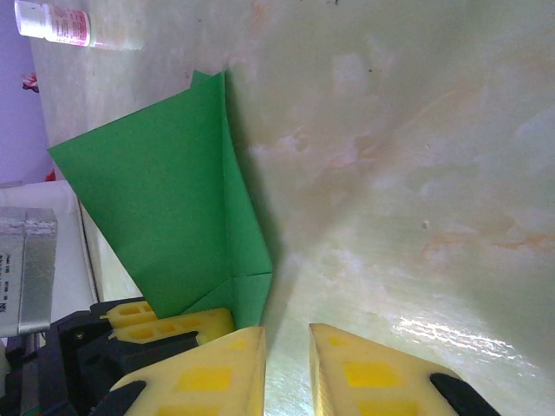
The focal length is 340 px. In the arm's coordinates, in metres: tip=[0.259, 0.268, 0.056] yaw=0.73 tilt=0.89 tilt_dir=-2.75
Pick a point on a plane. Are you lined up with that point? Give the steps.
Plane: pixel (166, 199)
Where the gripper would land if lowered straight down: (376, 295)
Gap right in the image ≈ -0.088 m
Gap up in the image ≈ 0.031 m
Image right, in the arm's axes = (cos(yaw), sin(yaw)) = (cos(0.73), sin(0.73)) = (0.745, 0.667)
Image up, in the arm's axes = (-sin(yaw), cos(yaw)) = (-0.667, 0.745)
Move = gap right × image right + gap up × image up = -0.088 × (0.745, 0.667) + 0.031 × (-0.667, 0.745) = (-0.086, -0.036) m
Goal = tip + move = (0.259, 0.268) + (-0.086, -0.036) = (0.173, 0.232) m
Distance to move = √((-0.086)² + (-0.036)²) = 0.093 m
Lined up (within 0.02 m)? 0.093 ≥ 0.02, so no
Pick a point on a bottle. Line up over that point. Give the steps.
Bottle: pixel (61, 24)
Where the gripper would land if lowered straight down: (376, 295)
Gap right in the image ≈ -0.294 m
Gap up in the image ≈ 0.165 m
Image right, in the arm's axes = (cos(yaw), sin(yaw)) = (cos(0.73), sin(0.73)) = (0.745, 0.667)
Image up, in the arm's axes = (-sin(yaw), cos(yaw)) = (-0.667, 0.745)
Move = gap right × image right + gap up × image up = -0.294 × (0.745, 0.667) + 0.165 × (-0.667, 0.745) = (-0.329, -0.073) m
Goal = tip + move = (0.259, 0.268) + (-0.329, -0.073) = (-0.070, 0.195) m
Distance to move = √((-0.329)² + (-0.073)²) = 0.337 m
Already lined up (within 0.02 m)? 0.337 ≥ 0.02, so no
